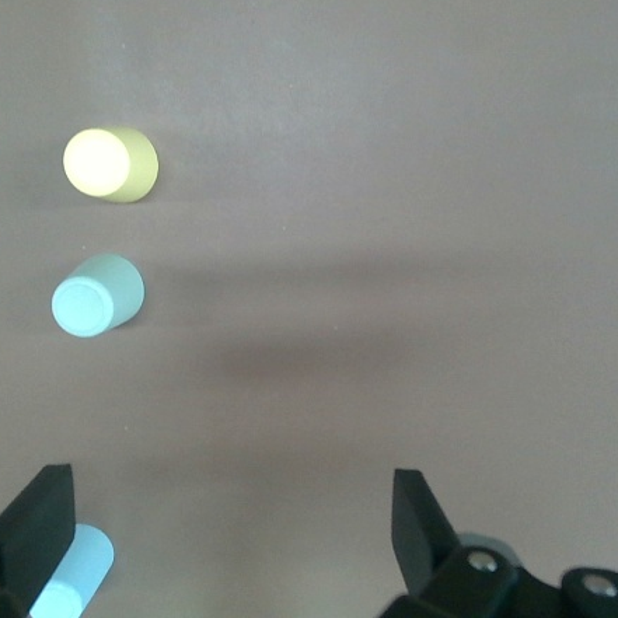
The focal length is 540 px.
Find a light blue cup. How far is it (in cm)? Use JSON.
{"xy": [100, 296], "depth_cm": 48.4}
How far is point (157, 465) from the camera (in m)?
0.605
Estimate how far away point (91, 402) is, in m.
0.591
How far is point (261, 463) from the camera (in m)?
0.604
